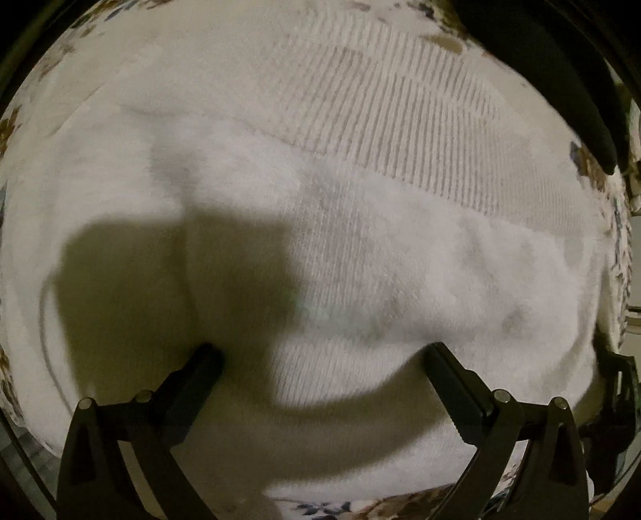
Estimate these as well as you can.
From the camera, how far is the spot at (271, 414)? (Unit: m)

0.097 meters

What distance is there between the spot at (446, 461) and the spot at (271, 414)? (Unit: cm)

11.8 centimeters

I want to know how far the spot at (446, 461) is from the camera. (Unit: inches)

4.2 inches

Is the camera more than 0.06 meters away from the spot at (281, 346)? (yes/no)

yes

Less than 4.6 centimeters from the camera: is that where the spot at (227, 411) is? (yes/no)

no

